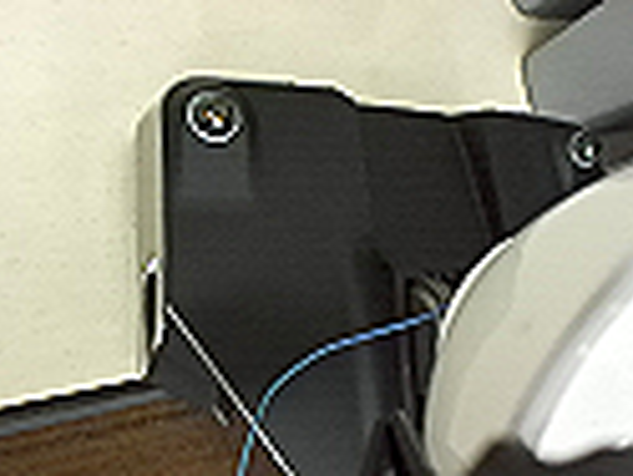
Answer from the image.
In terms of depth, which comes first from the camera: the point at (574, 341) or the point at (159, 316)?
The point at (574, 341) is nearer.

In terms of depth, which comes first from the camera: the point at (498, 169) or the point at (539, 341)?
The point at (539, 341) is nearer.

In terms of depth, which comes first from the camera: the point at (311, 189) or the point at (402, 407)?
The point at (402, 407) is nearer.

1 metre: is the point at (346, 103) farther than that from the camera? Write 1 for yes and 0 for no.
0

